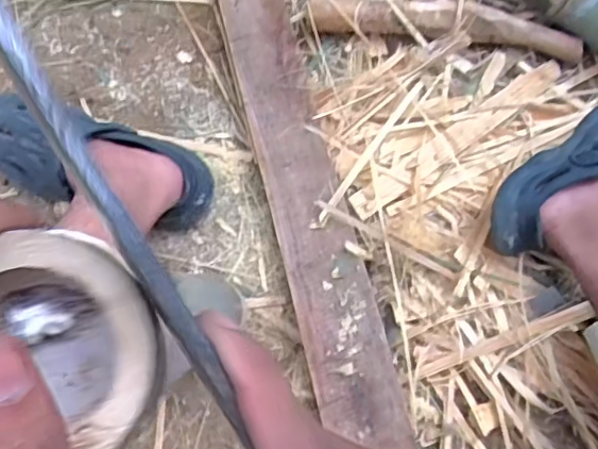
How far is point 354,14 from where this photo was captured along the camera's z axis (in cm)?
77.8

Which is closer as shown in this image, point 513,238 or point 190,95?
point 513,238

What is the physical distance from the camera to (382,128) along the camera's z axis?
2.290 feet

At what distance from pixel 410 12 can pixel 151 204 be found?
41.0 centimetres

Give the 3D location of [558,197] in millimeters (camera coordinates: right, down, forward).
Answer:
(262, -28, 609)

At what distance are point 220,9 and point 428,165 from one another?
35.7cm

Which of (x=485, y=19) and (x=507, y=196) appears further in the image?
(x=485, y=19)

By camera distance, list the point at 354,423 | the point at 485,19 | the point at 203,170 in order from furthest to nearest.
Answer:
the point at 485,19 → the point at 203,170 → the point at 354,423

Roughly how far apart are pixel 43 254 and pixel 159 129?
59.4 cm

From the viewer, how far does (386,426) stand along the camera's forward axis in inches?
23.66

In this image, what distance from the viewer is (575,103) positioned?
29.86 inches

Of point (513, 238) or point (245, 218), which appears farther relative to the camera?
point (245, 218)

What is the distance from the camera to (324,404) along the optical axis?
613 mm

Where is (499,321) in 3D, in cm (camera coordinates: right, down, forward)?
(20.6, 9.9, 62.4)

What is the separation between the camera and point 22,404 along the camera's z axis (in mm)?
156

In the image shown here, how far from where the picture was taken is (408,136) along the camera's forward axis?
71.7cm

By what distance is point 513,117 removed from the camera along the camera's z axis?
749mm

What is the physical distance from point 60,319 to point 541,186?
1.671 feet

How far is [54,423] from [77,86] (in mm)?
683

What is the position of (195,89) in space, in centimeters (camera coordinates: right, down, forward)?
(-13.3, -17.3, 77.9)

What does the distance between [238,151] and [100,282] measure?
1.885 feet

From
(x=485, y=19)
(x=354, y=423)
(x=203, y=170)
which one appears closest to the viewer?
(x=354, y=423)

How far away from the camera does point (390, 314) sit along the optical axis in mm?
660
